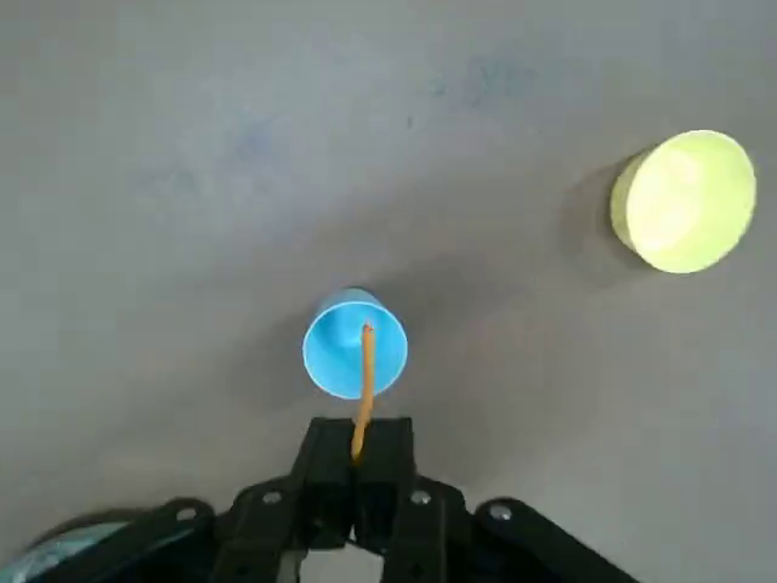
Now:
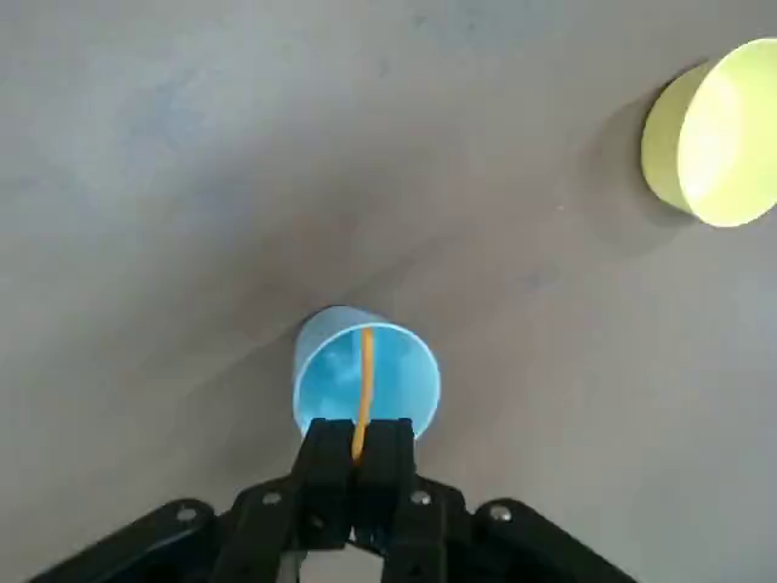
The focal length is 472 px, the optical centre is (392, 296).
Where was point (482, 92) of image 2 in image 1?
[479, 152]
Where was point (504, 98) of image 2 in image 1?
[496, 157]
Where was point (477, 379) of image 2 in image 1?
[459, 372]
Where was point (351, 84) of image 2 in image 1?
[383, 138]
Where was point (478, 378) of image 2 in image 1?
[460, 371]
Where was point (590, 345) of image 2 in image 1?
[560, 361]
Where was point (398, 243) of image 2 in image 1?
[405, 254]
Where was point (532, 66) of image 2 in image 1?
[520, 136]
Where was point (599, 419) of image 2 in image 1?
[566, 429]
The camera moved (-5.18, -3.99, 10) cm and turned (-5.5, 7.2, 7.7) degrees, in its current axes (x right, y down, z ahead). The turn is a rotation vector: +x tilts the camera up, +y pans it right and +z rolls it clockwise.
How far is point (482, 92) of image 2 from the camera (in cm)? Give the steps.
Match in image 1: (479, 152)
Lens distortion: small
Without the rotation = (479, 152) rotated by (5.5, -7.2, -7.7) degrees = (397, 96)
Shift in x = 397 - 482 = -85 px
Pixels from centre = 397 - 392 = 5 px
Depth = (focal length × move right - pixels from centre × move ahead) / shift = (472 × (-5.18) - 5 × 10) / (-85) = (-2444.96 - 50) / (-85) = -2494.96 / (-85) = 29.4 cm
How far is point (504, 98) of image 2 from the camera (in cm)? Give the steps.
Match in image 1: (496, 157)
Lens distortion: small
Without the rotation = (496, 157) rotated by (5.5, -7.2, -7.7) degrees = (415, 100)
Shift in x = 415 - 504 = -89 px
Pixels from centre = 415 - 392 = 23 px
Depth = (focal length × move right - pixels from centre × move ahead) / shift = (472 × (-5.18) - 23 × 10) / (-89) = (-2444.96 - 230) / (-89) = -2674.96 / (-89) = 30.1 cm
